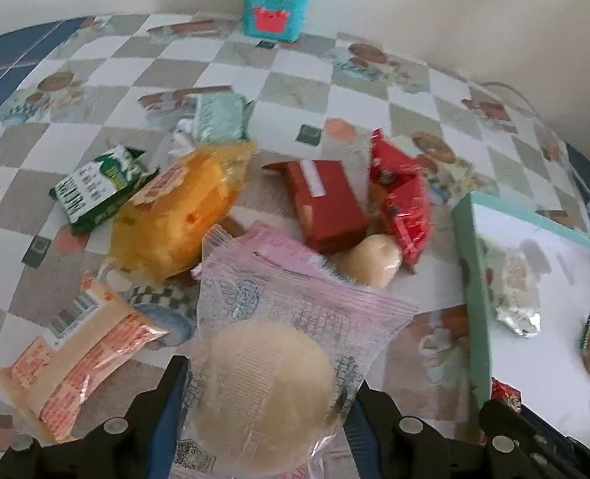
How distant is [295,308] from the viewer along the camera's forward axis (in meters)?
0.11

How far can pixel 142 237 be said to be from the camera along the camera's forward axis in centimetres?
16.4

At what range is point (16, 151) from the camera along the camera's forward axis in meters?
0.23

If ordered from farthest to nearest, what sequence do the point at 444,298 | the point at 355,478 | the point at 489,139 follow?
the point at 489,139, the point at 444,298, the point at 355,478

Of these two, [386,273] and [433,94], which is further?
[433,94]

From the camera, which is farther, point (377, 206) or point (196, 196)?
point (377, 206)

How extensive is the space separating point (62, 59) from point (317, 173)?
1.251 feet

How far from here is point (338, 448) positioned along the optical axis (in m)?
0.17

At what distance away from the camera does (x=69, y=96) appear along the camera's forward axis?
0.27m

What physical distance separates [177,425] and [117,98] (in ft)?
1.03

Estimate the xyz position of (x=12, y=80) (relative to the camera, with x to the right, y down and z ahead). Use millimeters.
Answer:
(-365, -235, 281)

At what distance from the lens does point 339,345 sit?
4.02 inches

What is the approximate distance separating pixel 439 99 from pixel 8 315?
50.1 cm

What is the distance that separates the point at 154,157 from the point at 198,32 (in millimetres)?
235

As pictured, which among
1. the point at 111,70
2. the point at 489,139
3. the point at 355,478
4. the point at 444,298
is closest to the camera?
the point at 355,478

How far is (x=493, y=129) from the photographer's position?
0.37 m

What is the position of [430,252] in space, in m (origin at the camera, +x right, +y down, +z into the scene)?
(0.110, 0.008, 0.250)

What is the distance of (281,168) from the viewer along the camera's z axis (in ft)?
0.79

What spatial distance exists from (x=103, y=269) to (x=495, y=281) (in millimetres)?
300

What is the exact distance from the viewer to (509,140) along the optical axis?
371 millimetres

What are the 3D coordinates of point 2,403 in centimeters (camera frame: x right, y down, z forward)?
(-19.4, 10.4, 13.2)

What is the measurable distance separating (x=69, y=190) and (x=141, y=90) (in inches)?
5.96

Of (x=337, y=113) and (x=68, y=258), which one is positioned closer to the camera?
(x=68, y=258)
